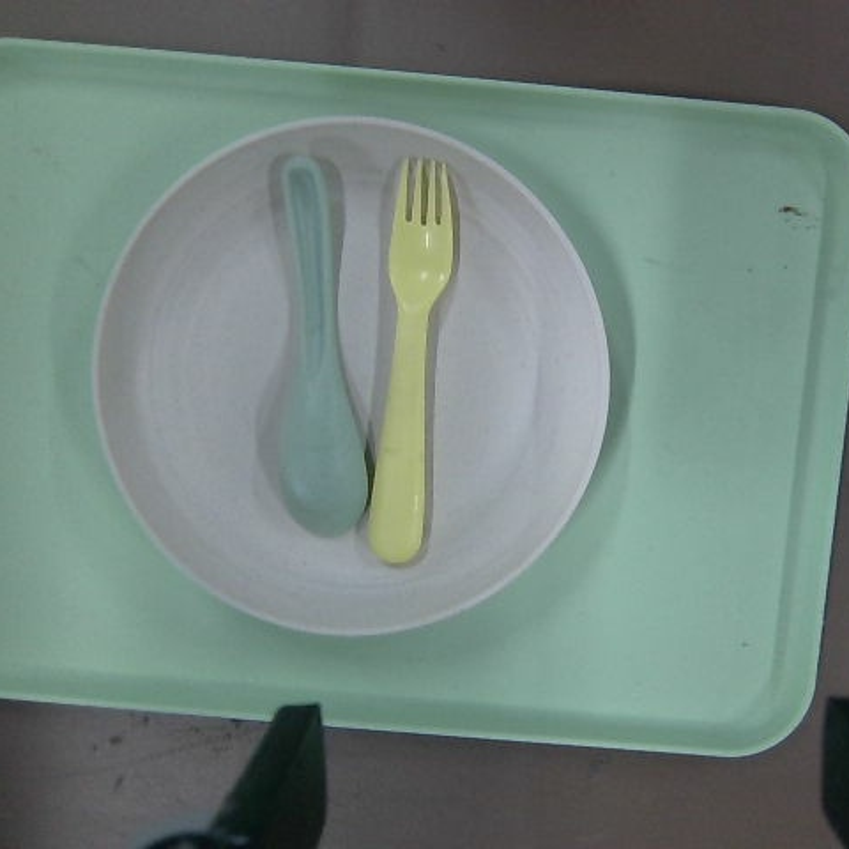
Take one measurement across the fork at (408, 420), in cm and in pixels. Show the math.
Real size ≈ 16.2 cm
Opposite edges: (398, 563), (428, 160)
Size in the image = √((428 − 398)² + (563 − 160)²) = 404 px
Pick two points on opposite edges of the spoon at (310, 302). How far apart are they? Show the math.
Real size ≈ 15.2 cm
Opposite edges: (299, 156), (329, 535)
Size in the image = √((329 − 299)² + (535 − 156)²) = 380 px
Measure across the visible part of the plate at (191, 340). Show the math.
Real size ≈ 19.7 cm
Opposite edges: (94, 375), (607, 375)
Size in the image = 607 − 94 = 513 px
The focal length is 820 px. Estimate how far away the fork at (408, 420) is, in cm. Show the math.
Distance = focal length × real size / size in the image = 820 × 16.2 / 404 = 32.9 cm
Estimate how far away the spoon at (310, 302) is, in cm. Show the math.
Distance = focal length × real size / size in the image = 820 × 15.2 / 380 = 32.8 cm
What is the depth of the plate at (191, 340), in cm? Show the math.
Distance = focal length × real size / size in the image = 820 × 19.7 / 513 = 31.5 cm
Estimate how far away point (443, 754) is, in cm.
35.3
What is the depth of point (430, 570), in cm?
34.4
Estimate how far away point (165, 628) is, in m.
0.345
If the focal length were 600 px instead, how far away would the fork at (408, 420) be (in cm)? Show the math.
Distance = focal length × real size / size in the image = 600 × 16.2 / 404 = 24.1 cm
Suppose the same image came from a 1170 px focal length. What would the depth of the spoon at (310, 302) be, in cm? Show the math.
Distance = focal length × real size / size in the image = 1170 × 15.2 / 380 = 46.8 cm
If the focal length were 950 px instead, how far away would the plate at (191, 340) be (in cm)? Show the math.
Distance = focal length × real size / size in the image = 950 × 19.7 / 513 = 36.5 cm
